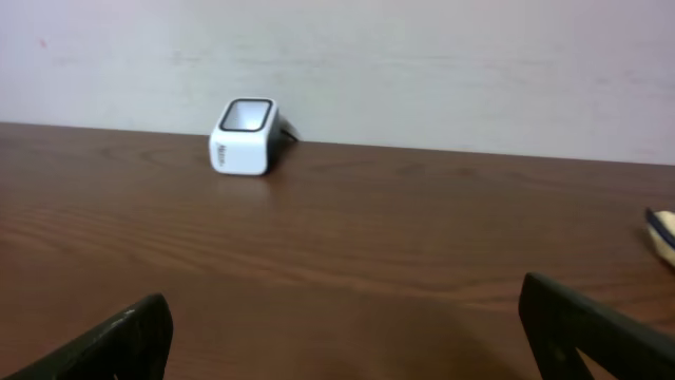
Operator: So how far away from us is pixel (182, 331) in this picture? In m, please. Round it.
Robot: 0.28 meters
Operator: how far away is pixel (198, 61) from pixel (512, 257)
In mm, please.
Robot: 560 millimeters
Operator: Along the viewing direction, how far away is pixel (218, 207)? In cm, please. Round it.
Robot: 44 centimeters
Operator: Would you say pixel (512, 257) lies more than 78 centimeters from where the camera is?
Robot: nope
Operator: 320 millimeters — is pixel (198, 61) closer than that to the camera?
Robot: nope
